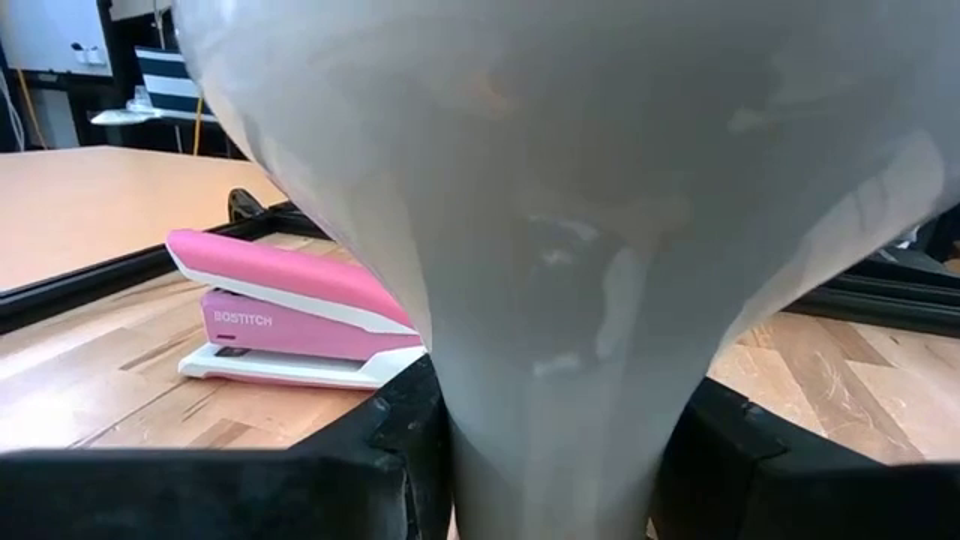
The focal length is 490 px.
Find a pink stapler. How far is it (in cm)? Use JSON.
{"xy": [305, 320], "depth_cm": 25.4}
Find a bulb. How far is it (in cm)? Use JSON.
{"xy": [701, 197], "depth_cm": 5.2}
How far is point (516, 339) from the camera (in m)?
0.064
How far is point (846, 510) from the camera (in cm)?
4.3
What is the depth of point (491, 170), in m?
0.053
